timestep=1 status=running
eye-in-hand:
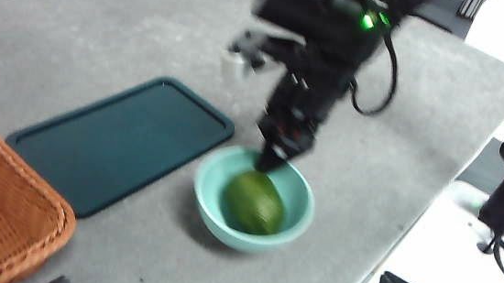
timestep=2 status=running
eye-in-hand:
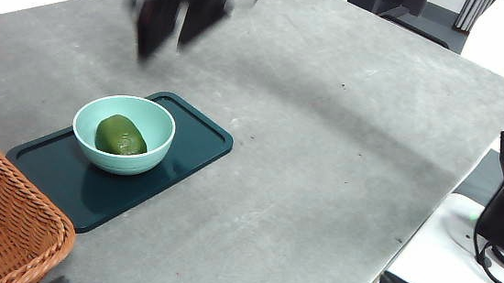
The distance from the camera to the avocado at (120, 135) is 0.51 m.
